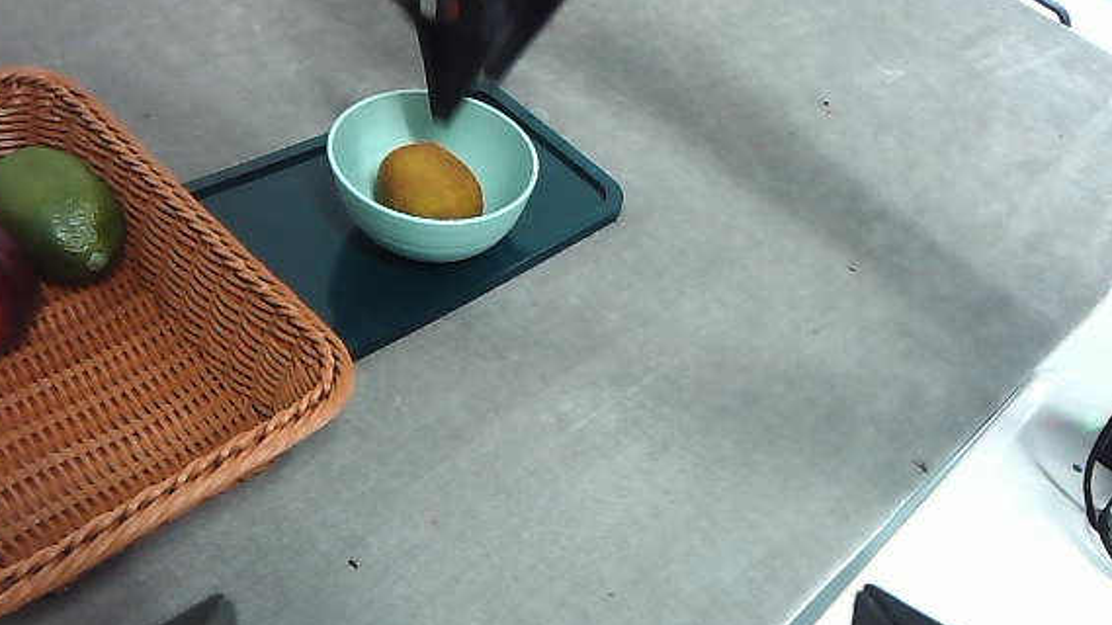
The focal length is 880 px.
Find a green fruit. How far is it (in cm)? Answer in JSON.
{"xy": [40, 190], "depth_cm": 43.3}
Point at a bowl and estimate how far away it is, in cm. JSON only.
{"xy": [384, 122], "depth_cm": 54.4}
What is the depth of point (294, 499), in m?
0.424
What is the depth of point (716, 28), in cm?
77.7
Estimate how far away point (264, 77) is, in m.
0.622
